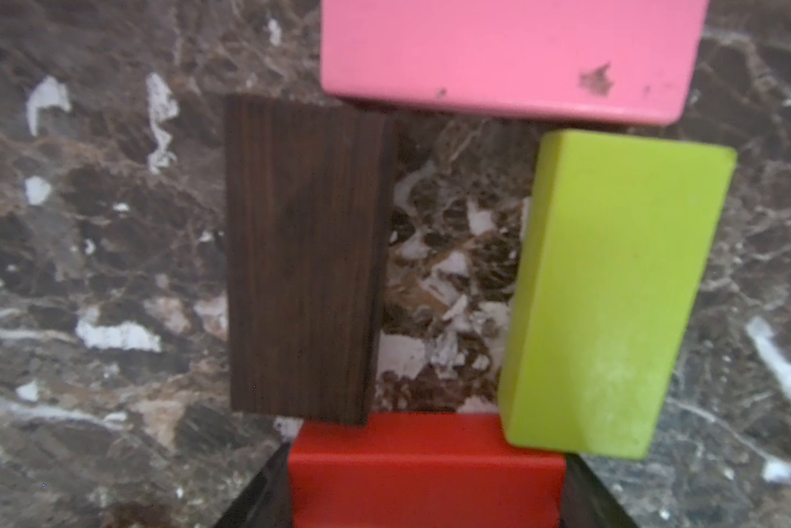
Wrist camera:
the dark brown block near 308,156 width across - 2.9 centimetres
the pink block near 501,19 distance from viewpoint - 5.8 centimetres
closest between the lime green block near 626,205 and the marble near 77,431 - the lime green block
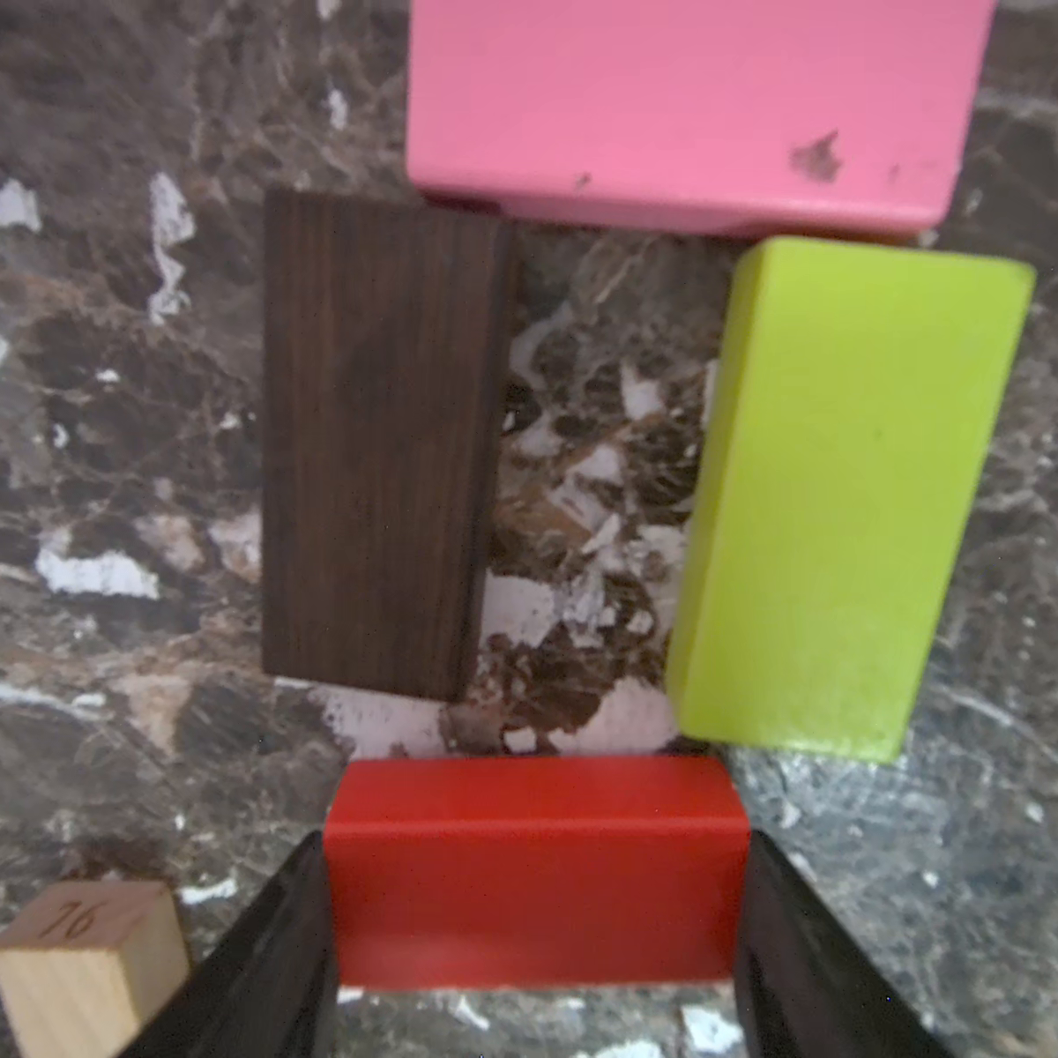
the lime green block near 869,336 distance from viewpoint - 6.8 centimetres
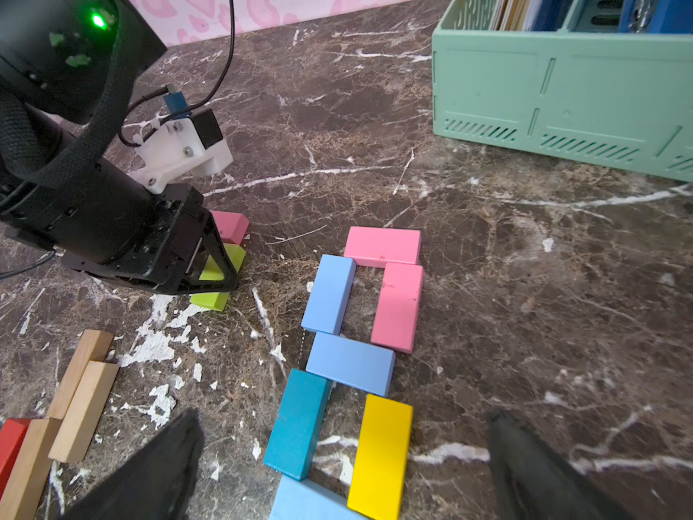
the yellow block near 376,492 distance from viewpoint - 17.3 centimetres
